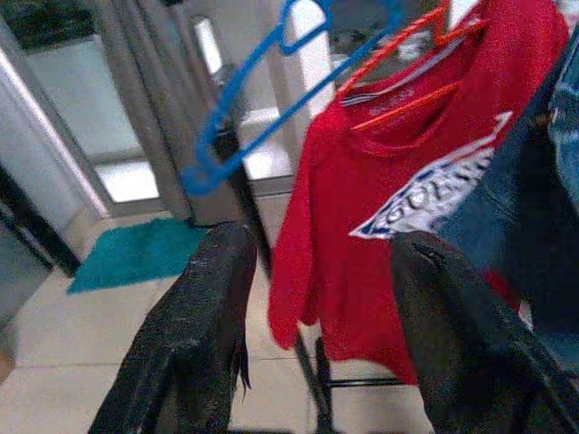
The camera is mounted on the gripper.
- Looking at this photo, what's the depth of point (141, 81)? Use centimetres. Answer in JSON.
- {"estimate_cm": 104.7}
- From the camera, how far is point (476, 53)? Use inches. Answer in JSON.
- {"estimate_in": 12.5}
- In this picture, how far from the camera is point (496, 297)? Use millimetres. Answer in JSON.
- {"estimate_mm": 69}
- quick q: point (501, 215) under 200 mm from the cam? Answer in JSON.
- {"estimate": false}
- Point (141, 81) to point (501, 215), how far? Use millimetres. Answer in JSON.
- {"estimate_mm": 1016}
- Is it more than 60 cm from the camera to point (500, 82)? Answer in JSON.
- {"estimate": false}
